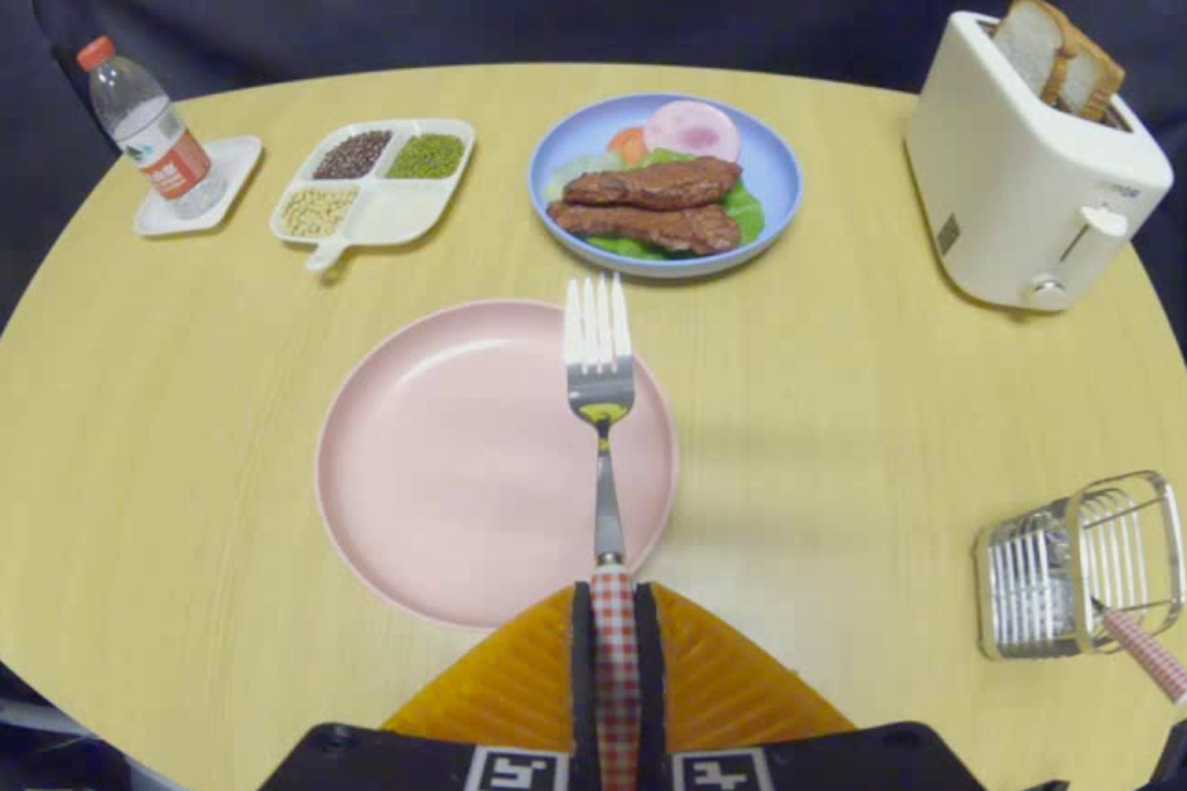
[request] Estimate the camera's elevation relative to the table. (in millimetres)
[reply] ~328mm
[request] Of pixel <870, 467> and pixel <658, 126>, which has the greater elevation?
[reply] pixel <658, 126>
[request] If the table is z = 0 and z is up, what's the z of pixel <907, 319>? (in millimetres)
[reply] ~0mm
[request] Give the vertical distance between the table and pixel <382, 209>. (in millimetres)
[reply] ~17mm
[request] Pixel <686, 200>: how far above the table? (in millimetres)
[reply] ~38mm
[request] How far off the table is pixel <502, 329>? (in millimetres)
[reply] ~15mm
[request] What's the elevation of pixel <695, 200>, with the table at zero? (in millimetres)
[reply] ~37mm
